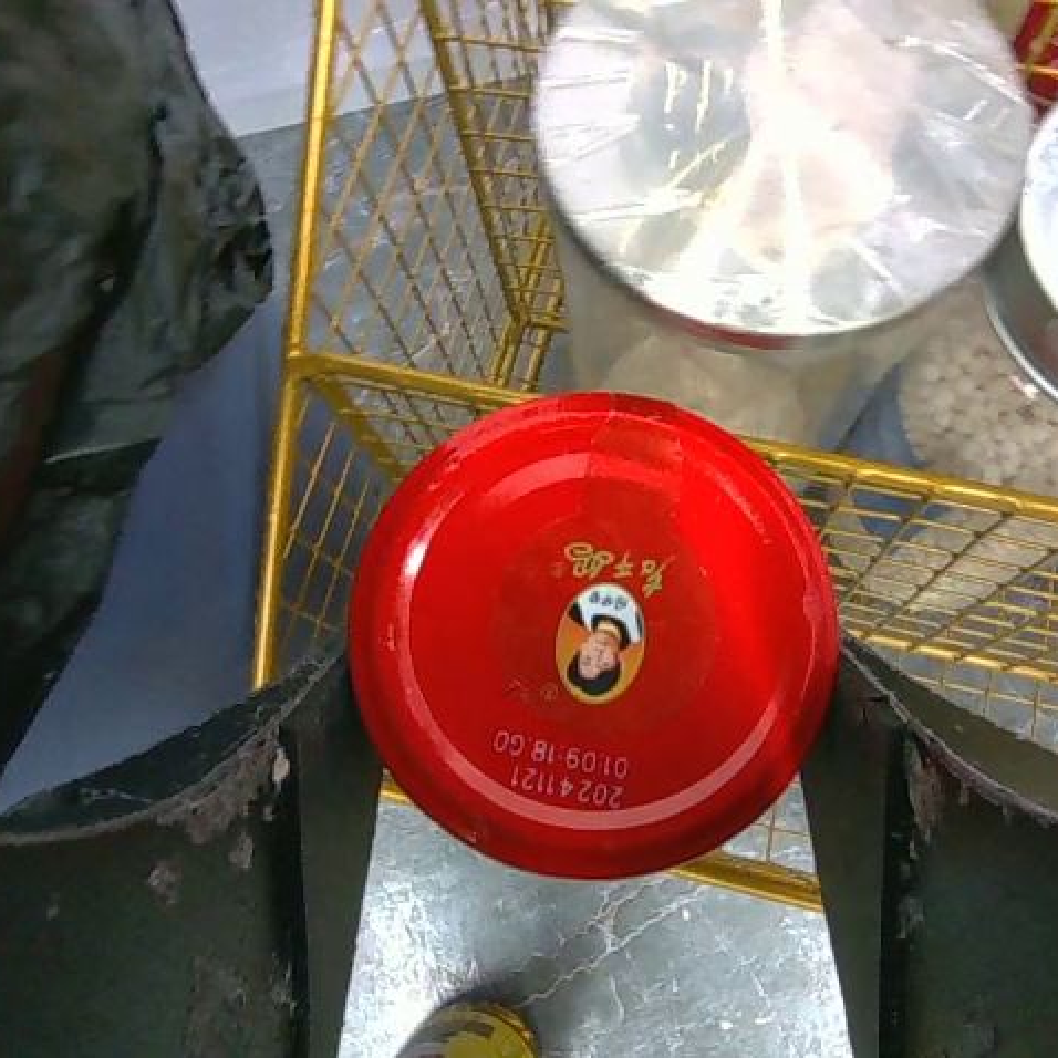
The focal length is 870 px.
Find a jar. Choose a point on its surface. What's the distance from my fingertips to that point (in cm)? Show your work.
Where the fingertips would meet: at (591, 639), depth: about 14.9 cm
Jar: at (773, 189), depth: about 11.4 cm
Ahead = object depth - fingertip depth = 11.4 - 14.9 = -3.5 cm
Right of the fingertips: about 2.5 cm
Down from the fingertips: about -6.4 cm
Distance = sqrt(ahead^2 + right^2 + down^2) = sqrt((-3.5)^2 + 2.5^2 + (-6.4)^2) = 7.7 cm
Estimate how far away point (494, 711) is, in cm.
10.3
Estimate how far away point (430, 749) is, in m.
0.102
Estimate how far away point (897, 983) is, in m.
0.093
